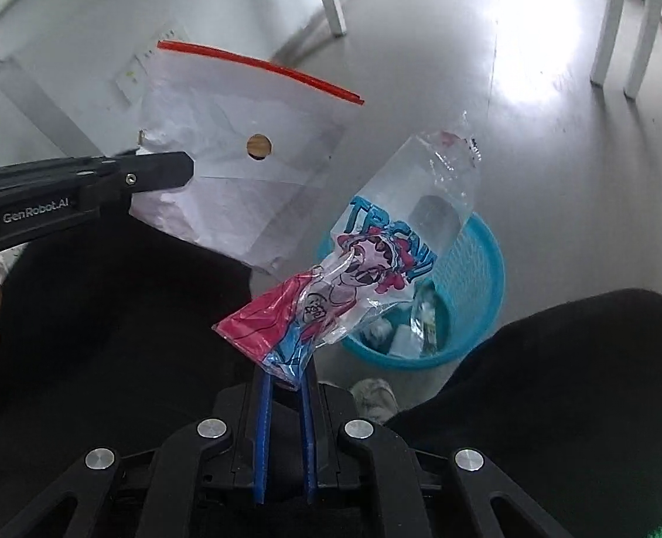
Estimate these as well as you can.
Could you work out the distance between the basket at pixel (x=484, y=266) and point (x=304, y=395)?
0.435 m
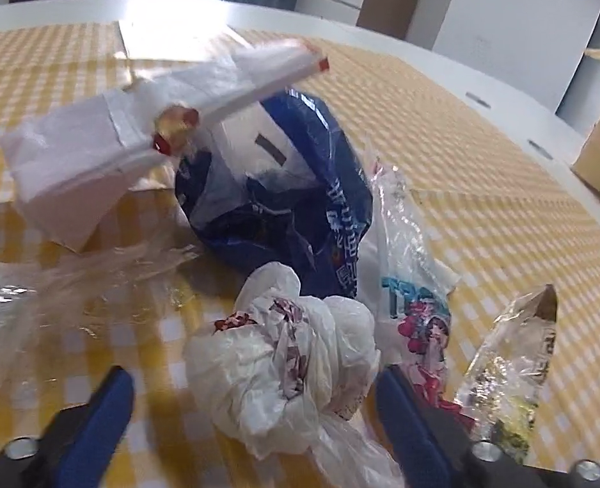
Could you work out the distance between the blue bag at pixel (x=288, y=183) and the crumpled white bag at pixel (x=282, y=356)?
0.086 m
